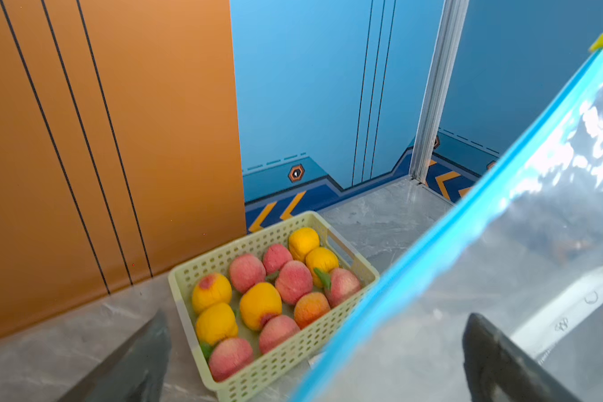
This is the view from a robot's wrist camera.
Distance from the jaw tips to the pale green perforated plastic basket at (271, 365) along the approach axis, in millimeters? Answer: 187 millimeters.
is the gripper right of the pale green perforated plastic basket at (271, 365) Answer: Yes.
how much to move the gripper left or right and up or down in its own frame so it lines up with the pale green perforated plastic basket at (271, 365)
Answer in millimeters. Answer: Left by 66 millimeters / down by 333 millimeters.
